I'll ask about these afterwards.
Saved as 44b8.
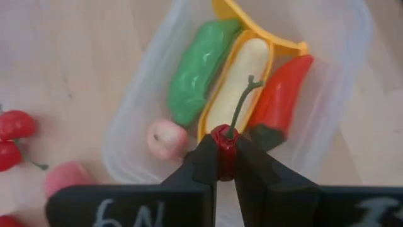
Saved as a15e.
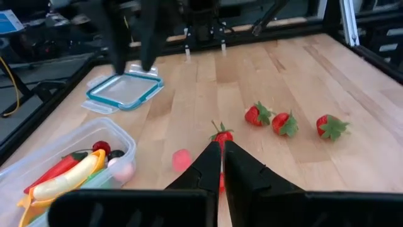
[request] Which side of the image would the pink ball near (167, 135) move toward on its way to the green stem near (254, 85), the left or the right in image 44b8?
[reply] Right.
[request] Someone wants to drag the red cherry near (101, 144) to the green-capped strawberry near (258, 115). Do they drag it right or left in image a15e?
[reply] Right.
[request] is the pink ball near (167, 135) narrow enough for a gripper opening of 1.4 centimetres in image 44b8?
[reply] No.
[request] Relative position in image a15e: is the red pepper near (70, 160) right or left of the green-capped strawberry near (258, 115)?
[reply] Left.
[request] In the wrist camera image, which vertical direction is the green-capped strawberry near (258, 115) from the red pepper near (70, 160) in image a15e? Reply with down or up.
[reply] Up.
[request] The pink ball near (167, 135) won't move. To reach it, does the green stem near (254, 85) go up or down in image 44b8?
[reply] Down.
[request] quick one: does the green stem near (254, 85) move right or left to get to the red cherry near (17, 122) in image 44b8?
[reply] Left.
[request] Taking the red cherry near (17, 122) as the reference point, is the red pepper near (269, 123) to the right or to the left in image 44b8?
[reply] Right.
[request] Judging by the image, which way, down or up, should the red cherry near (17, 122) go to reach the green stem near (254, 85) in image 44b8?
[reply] Up.
